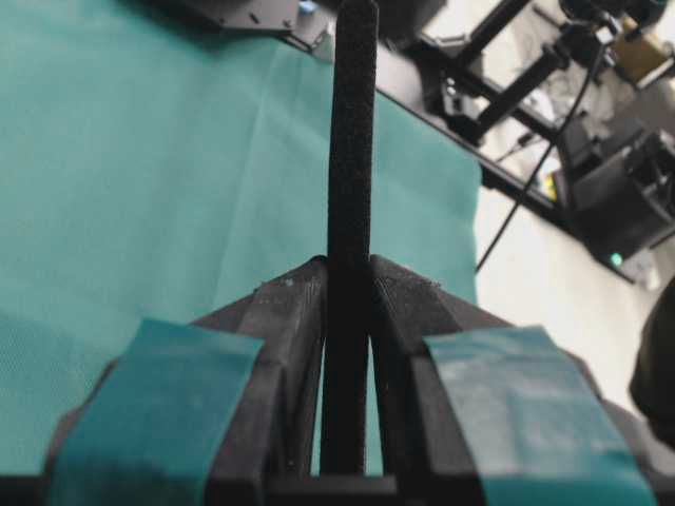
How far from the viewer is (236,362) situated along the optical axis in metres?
0.082

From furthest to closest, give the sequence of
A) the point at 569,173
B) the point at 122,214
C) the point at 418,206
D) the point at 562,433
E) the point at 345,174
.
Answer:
1. the point at 569,173
2. the point at 418,206
3. the point at 122,214
4. the point at 345,174
5. the point at 562,433

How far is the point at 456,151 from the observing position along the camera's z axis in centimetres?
66.6

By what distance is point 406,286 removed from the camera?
0.395ft

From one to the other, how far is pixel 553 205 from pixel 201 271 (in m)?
0.484

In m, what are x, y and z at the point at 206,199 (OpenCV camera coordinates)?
(-0.080, -0.032, 0.441)

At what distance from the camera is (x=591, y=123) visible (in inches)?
33.35

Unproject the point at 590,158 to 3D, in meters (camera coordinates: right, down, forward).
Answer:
(0.307, -0.105, 0.782)

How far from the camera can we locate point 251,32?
57.0 centimetres

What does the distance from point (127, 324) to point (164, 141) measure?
144mm

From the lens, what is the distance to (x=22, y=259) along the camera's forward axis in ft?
1.116

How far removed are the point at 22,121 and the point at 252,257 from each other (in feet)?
0.520

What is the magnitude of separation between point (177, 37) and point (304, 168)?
0.461ft

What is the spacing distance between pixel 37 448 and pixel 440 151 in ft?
1.536

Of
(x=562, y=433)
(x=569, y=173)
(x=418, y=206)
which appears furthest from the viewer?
(x=569, y=173)

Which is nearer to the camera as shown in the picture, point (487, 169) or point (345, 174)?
point (345, 174)

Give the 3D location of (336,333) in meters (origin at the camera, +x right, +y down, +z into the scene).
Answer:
(0.002, 0.019, 0.153)

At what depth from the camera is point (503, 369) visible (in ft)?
0.262

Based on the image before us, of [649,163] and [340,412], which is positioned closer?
[340,412]

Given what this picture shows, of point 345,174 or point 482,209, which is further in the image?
point 482,209

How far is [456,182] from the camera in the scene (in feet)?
2.112

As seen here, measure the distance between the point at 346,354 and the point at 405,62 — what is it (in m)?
0.662

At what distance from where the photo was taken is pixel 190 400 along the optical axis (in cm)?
7.4
